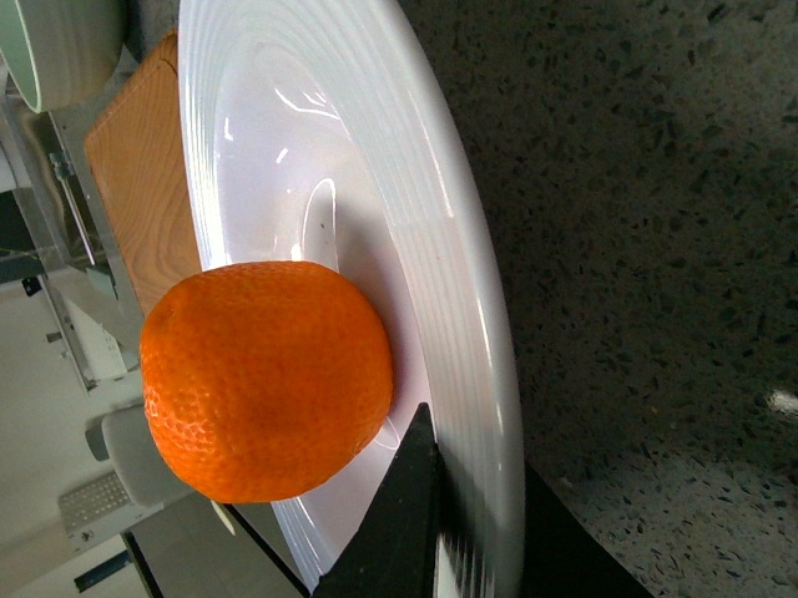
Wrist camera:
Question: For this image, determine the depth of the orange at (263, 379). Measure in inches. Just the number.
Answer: 4.8

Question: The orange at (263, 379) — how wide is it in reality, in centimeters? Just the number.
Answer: 6.8

